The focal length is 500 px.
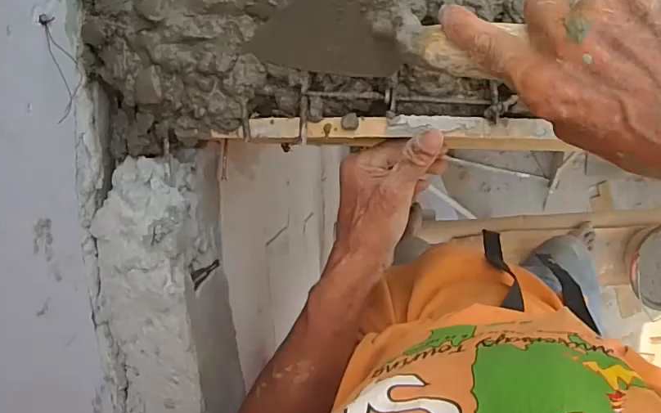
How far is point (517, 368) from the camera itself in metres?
0.263

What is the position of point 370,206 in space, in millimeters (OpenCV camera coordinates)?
(30, 0, 379)

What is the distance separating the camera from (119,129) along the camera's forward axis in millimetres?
408

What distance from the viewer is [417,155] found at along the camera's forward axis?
37.5 cm

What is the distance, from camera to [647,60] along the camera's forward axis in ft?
0.544

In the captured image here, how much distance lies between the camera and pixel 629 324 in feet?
10.917

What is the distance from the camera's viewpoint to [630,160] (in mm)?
186

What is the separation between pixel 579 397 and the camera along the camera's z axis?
0.740 feet

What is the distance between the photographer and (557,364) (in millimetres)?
257

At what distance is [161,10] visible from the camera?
1.190 ft
